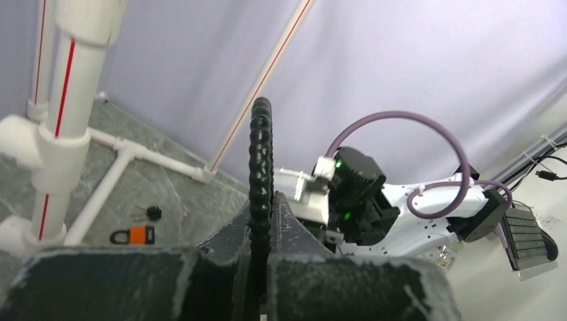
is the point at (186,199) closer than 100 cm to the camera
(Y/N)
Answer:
Y
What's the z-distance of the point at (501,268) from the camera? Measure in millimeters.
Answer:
1196 mm or so.
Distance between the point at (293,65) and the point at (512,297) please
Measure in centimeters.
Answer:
Looks like 142.3 cm.
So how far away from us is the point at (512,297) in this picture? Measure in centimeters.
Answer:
I'd say 127.3 cm.
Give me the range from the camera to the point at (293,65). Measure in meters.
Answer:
The camera is 0.707 m from the point at (293,65).
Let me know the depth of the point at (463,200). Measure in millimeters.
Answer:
445 mm, roughly.
